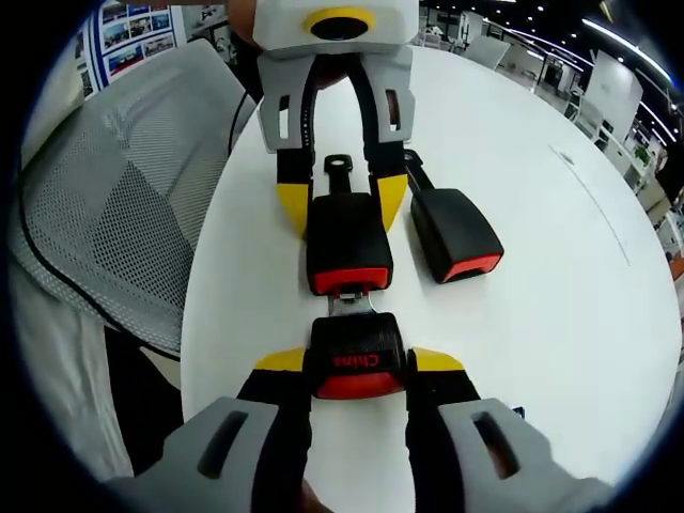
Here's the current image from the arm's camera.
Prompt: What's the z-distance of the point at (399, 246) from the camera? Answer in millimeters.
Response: About 175 millimeters.

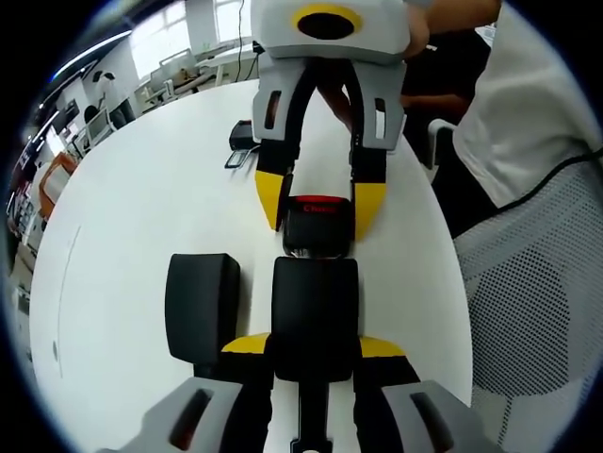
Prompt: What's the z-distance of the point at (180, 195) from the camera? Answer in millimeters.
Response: About 185 millimeters.

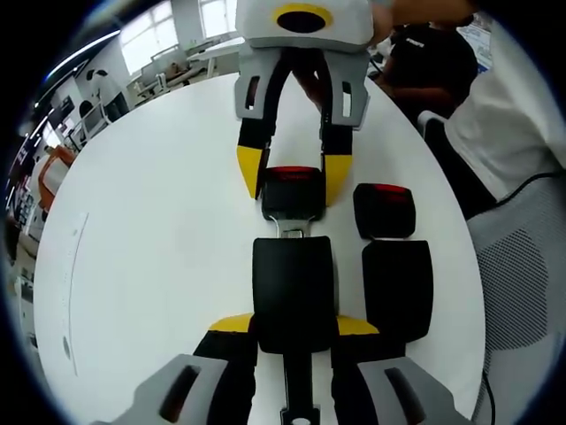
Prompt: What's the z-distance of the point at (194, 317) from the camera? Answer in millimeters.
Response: About 124 millimeters.

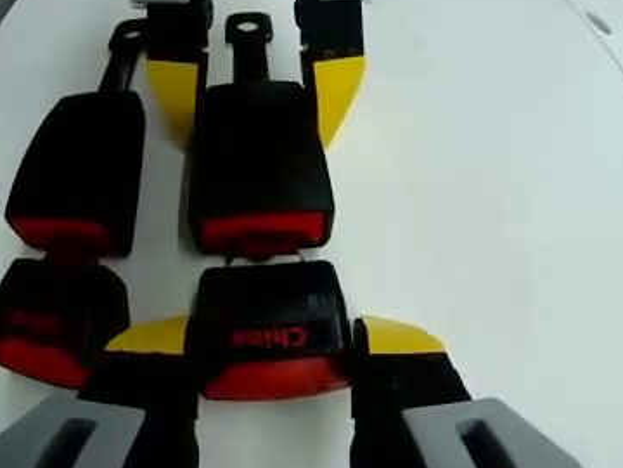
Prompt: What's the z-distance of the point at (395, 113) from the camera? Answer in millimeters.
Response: About 190 millimeters.

